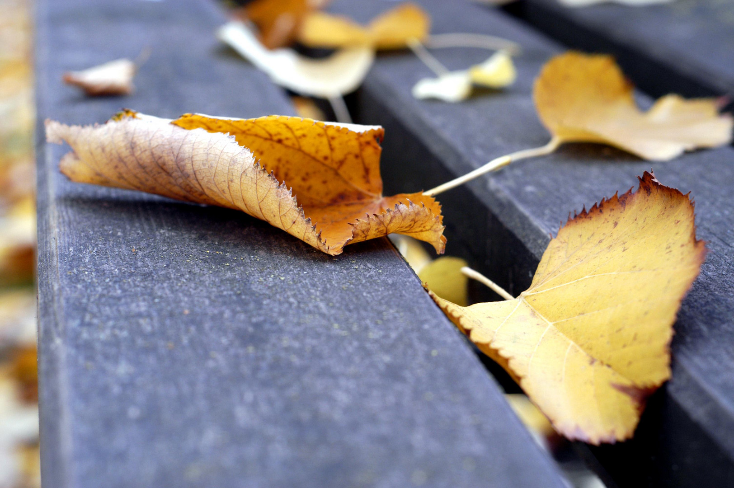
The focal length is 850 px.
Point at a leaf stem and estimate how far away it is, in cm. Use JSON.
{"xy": [496, 166], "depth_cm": 16.9}
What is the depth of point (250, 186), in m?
0.144
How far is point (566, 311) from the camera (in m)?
0.139
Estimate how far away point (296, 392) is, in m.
0.122
